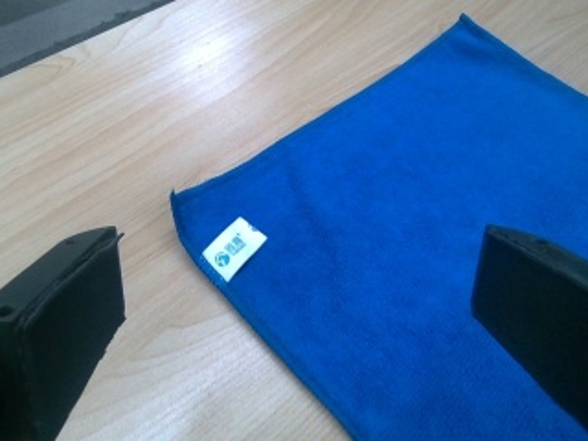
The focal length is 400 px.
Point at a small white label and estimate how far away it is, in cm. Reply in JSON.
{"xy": [228, 252], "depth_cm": 21.9}
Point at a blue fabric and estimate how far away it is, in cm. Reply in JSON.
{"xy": [469, 144], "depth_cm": 26.8}
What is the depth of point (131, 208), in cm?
23.7
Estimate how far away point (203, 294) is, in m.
0.209
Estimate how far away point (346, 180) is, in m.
0.249
